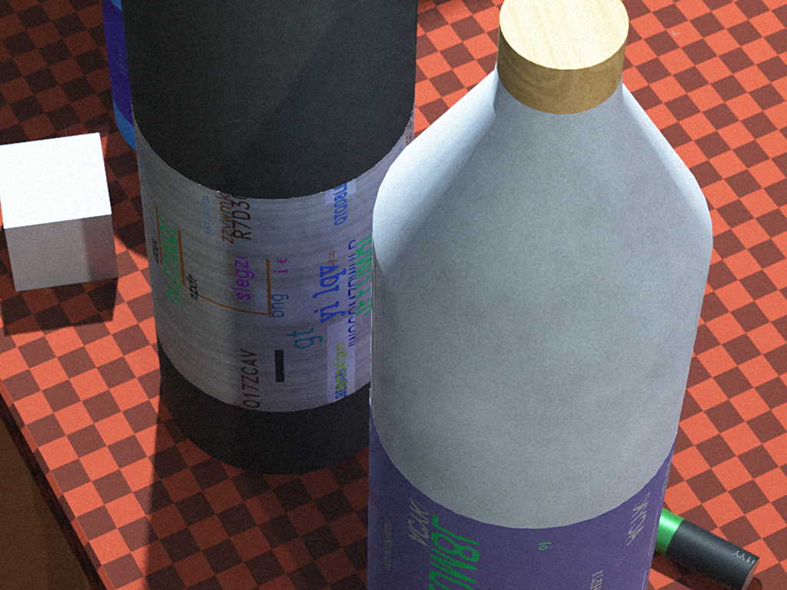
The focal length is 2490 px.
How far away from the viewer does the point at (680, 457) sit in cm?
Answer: 87.7 centimetres.
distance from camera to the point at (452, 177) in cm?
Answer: 61.0 centimetres.
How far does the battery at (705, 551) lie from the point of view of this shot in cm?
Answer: 83.9 centimetres.
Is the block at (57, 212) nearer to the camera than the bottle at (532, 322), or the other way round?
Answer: The bottle.
